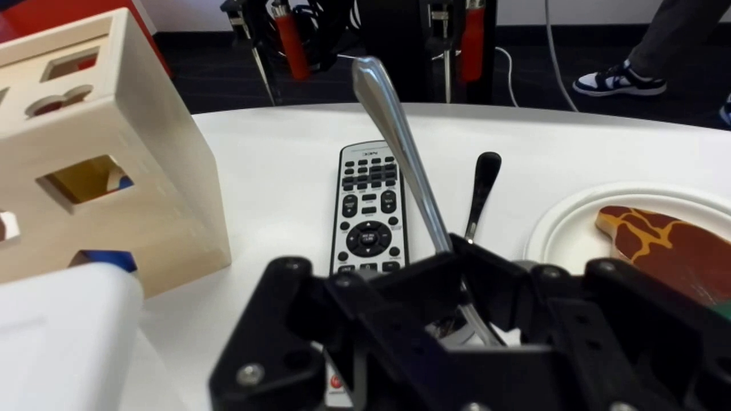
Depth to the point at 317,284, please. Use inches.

4.9

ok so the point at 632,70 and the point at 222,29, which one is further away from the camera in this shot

point at 222,29

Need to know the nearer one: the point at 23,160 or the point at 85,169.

point at 23,160

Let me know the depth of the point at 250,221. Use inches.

12.8

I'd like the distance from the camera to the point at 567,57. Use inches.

73.1

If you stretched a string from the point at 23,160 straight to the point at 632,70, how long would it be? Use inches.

71.8

